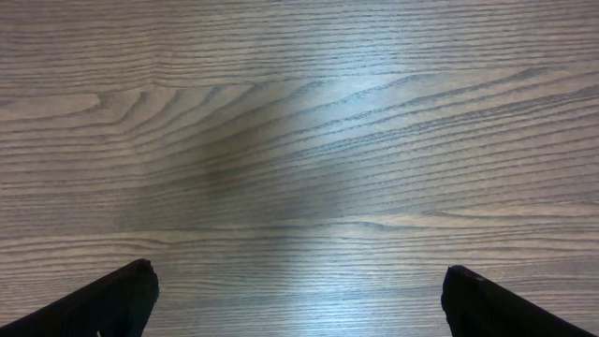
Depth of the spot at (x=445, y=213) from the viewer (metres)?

0.273 metres.

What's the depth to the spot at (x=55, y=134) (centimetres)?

25.8 centimetres or so.

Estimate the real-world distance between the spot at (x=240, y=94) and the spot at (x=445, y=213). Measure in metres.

Best guess: 0.209 metres.

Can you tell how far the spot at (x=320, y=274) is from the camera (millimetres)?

It's roughly 281 millimetres from the lens.

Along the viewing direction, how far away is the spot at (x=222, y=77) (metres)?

The spot at (x=222, y=77) sits about 0.251 metres away.

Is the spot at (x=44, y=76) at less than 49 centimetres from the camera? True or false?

true

